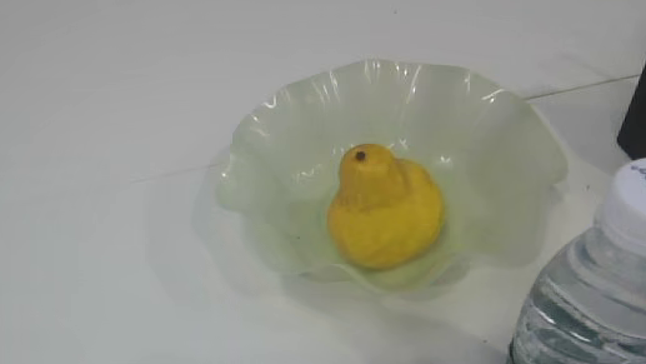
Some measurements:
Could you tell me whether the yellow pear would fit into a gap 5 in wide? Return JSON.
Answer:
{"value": true}
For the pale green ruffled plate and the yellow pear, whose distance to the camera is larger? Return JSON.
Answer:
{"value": "pale green ruffled plate"}
